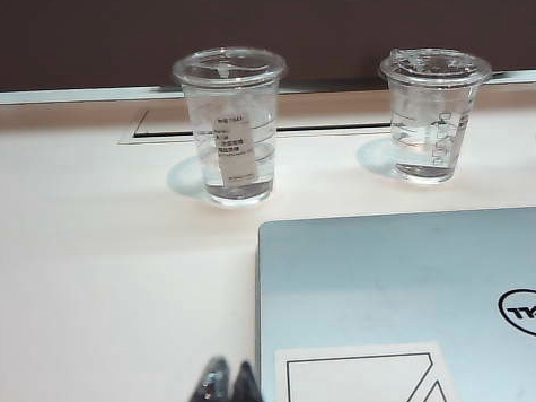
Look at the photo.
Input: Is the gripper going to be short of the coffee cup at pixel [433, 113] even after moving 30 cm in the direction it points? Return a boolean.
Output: true
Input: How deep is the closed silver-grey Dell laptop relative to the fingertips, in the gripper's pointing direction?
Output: approx. 18.7 cm
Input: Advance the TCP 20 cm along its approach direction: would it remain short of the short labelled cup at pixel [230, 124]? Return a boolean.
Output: true
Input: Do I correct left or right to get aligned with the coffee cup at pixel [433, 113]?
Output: right
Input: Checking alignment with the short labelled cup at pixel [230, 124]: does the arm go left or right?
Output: left
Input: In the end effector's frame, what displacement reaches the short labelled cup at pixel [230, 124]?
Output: 3.6 cm to the left, 8.7 cm down, 32.0 cm forward
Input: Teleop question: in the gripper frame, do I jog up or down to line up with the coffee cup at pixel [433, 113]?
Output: down
